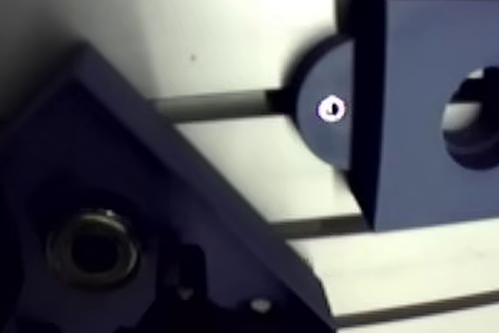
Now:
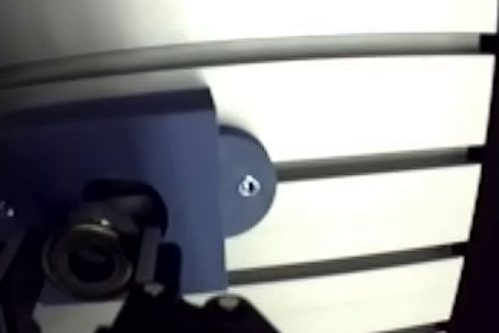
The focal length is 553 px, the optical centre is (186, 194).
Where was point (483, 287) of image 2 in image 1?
out of view
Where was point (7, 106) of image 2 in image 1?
out of view
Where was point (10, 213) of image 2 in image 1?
[340, 113]
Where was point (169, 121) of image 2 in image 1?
out of view
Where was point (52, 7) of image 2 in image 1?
out of view
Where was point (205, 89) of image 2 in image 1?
out of view
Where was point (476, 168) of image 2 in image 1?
out of view
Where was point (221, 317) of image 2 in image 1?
on the gripper
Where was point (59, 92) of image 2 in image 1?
out of view
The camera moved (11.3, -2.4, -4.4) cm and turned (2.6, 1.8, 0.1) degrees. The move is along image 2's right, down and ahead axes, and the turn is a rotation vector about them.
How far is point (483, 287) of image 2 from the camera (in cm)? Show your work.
In image 1: out of view, so can't triangulate
Depth by eye ~ 146.9 cm
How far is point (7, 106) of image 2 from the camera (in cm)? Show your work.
In image 1: out of view, so can't triangulate
Depth by eye ~ 19.9 cm
